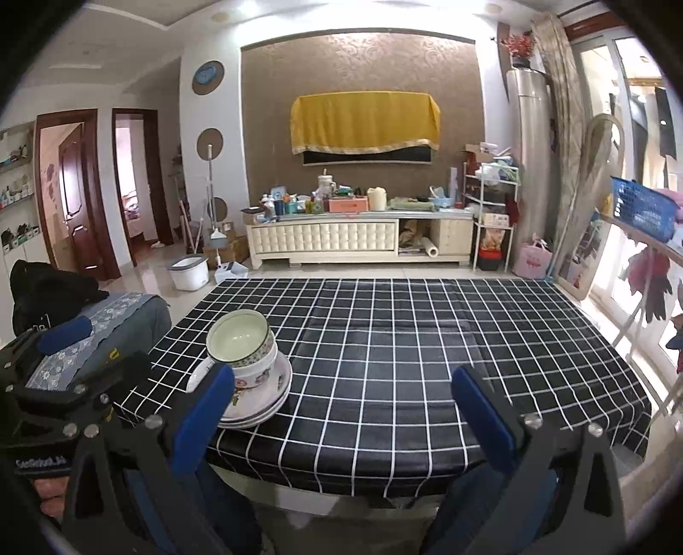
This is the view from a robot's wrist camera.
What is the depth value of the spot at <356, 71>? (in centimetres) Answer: Approximately 154.7 centimetres.
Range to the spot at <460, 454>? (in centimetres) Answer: It's 27.7 centimetres away.
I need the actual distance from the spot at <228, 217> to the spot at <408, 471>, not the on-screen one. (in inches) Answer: 95.4 inches
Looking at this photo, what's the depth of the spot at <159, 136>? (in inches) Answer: Around 97.4 inches.
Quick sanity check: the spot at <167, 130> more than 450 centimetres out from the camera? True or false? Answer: false
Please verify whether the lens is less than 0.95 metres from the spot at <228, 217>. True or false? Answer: false
